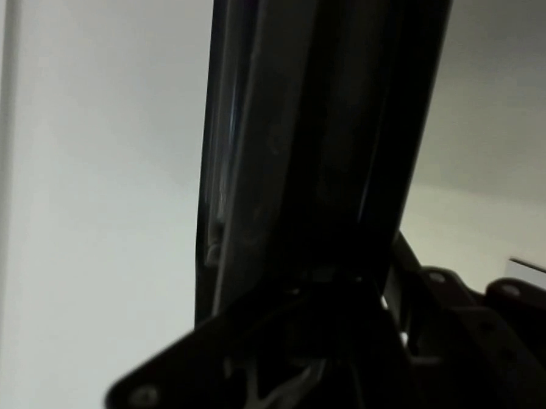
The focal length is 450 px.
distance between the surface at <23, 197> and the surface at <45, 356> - 21.3 centimeters
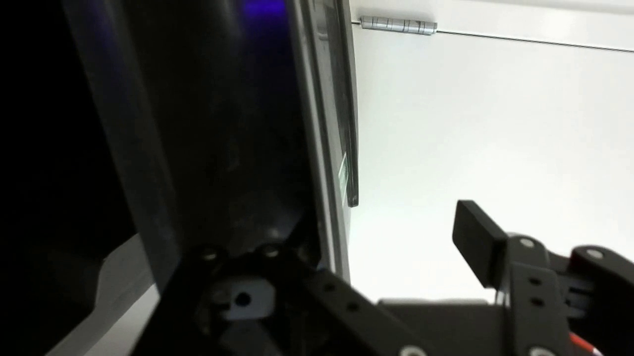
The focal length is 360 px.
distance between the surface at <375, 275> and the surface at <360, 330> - 65.3 centimeters
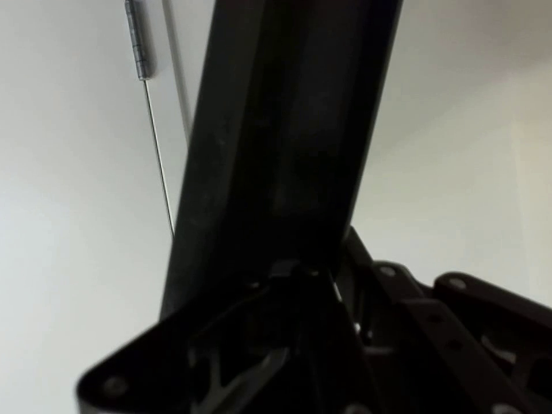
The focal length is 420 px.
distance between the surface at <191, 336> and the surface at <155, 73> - 63.3 centimeters
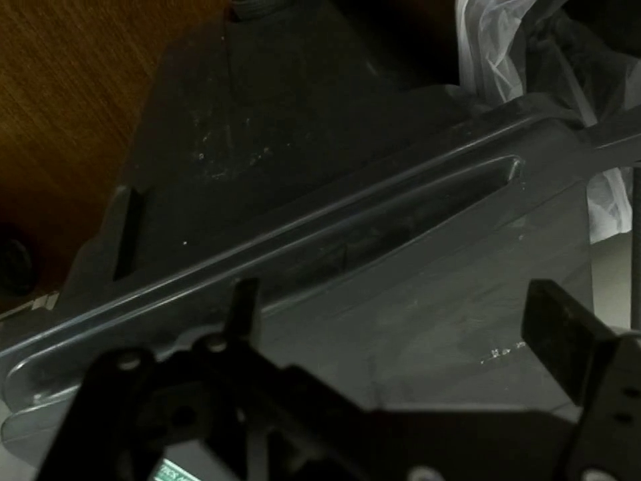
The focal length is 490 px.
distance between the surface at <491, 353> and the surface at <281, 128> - 34.6 centimeters
